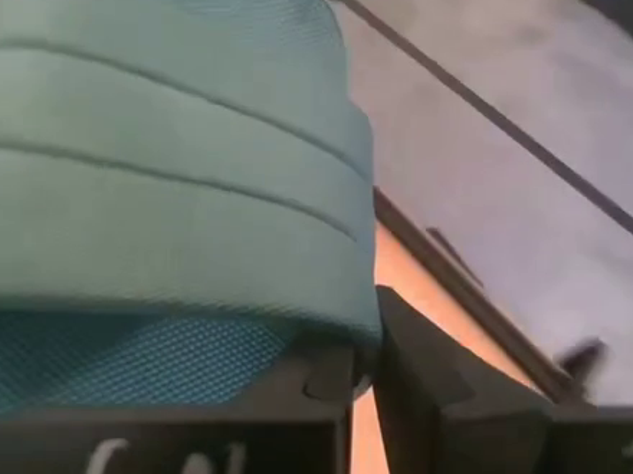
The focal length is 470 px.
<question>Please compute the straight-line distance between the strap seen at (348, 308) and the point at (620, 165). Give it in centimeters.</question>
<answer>210 centimetres</answer>
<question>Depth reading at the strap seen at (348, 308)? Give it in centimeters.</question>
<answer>9 centimetres</answer>
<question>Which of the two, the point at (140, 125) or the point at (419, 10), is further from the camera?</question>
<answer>The point at (419, 10)</answer>
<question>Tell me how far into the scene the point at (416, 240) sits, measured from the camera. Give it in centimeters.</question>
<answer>52 centimetres</answer>
